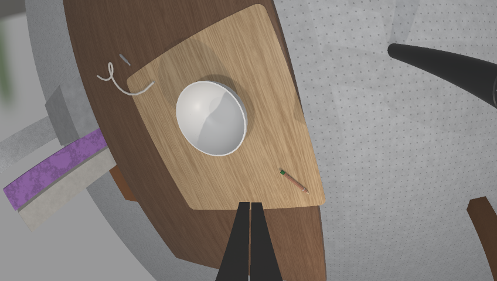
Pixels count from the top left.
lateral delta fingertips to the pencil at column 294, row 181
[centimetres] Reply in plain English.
Seen from the wrist camera, the pencil at column 294, row 181 is offset from the fingertips by 9.8 centimetres to the right.
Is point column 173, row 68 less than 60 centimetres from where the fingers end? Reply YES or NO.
YES
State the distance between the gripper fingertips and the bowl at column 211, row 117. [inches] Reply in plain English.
The distance from the fingertips to the bowl at column 211, row 117 is 14.9 inches.
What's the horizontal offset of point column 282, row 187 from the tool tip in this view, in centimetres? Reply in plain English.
The left-right offset of point column 282, row 187 with respect to the end effector is 7.4 centimetres to the right.
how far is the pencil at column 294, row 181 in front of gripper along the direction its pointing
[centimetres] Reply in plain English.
Ignoring sideways offset, the pencil at column 294, row 181 is ahead of the fingertips along the approach axis by 27.1 centimetres.
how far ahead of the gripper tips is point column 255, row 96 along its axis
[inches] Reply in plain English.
The approach depth from the fingertips to point column 255, row 96 is about 12.8 inches.
